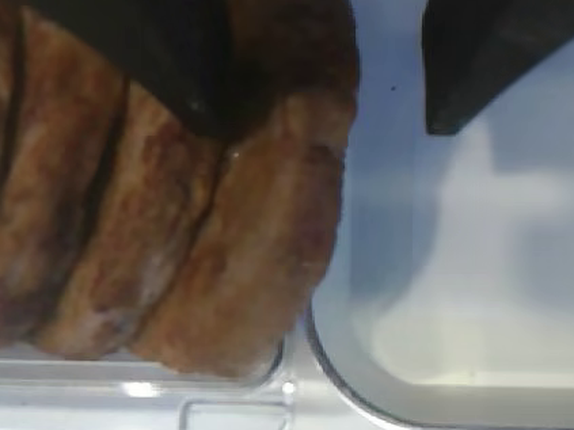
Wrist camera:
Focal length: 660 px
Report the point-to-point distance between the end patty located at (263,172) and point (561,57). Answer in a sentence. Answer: The direct distance between the end patty located at (263,172) and point (561,57) works out to 11 centimetres.
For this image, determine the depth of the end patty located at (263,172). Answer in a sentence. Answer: In this image, the depth of the end patty located at (263,172) is roughly 11 centimetres.
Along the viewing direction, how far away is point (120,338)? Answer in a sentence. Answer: The depth of point (120,338) is 13 centimetres.
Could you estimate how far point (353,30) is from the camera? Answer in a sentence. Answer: The distance between the lens and point (353,30) is 12 centimetres.
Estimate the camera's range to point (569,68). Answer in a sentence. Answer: As far as I can tell, point (569,68) is 18 centimetres from the camera.
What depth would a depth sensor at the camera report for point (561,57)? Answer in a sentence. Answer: The camera's distance to point (561,57) comes out to 18 centimetres.
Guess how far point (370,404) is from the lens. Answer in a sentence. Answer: From the lens, point (370,404) is about 16 centimetres away.
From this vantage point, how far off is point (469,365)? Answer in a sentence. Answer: The estimated depth of point (469,365) from the camera is 16 centimetres.
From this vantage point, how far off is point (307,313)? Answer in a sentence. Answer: The depth of point (307,313) is 17 centimetres.
